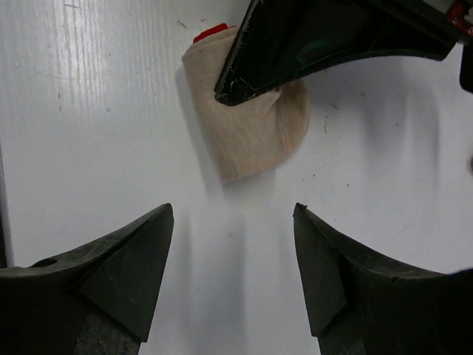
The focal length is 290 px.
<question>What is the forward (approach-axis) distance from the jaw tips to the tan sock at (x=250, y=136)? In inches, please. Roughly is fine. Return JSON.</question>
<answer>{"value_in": 2}</answer>
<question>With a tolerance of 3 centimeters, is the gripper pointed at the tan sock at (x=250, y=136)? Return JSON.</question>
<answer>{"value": true}</answer>
